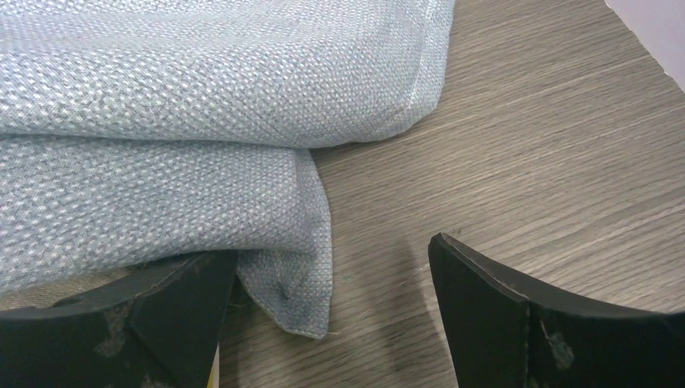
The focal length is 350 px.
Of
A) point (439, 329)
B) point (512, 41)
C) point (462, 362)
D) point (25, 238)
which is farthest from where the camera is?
point (512, 41)

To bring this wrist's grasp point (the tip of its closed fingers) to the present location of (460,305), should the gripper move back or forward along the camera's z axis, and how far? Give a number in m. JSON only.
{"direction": "back", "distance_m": 0.037}

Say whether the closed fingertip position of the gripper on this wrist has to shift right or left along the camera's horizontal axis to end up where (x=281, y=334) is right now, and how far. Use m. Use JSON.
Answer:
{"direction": "left", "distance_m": 0.025}

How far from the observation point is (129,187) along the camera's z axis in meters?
0.102

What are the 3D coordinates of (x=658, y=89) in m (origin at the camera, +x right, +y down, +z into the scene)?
(0.195, -0.066, 0.211)

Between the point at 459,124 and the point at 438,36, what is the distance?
0.171 feet

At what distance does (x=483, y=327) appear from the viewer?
0.096 metres

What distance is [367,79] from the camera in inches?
6.06

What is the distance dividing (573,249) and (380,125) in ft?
0.390

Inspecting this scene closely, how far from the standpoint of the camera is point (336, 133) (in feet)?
0.514

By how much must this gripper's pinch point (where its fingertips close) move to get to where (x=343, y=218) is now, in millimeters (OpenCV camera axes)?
(6, -7, 43)

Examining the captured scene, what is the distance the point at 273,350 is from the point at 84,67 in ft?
0.453

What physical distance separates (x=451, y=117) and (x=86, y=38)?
0.592ft

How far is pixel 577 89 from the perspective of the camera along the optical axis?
8.42 inches

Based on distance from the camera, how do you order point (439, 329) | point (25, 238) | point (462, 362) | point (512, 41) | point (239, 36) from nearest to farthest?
point (25, 238) → point (462, 362) → point (239, 36) → point (439, 329) → point (512, 41)

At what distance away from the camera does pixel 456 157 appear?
0.201 metres

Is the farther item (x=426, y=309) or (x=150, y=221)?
(x=426, y=309)

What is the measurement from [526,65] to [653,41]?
0.273 feet

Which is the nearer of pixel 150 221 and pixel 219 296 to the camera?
pixel 150 221

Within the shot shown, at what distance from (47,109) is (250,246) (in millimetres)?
71

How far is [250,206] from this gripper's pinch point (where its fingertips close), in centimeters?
4.0

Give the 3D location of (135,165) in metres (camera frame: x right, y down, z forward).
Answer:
(-0.062, -0.010, 0.106)

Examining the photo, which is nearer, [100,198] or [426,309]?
[100,198]

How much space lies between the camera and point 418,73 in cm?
18.2

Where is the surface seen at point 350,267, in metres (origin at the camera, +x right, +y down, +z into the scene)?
(0.007, 0.036, 0.182)

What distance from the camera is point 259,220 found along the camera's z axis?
126 mm

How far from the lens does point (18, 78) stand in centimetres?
8.5
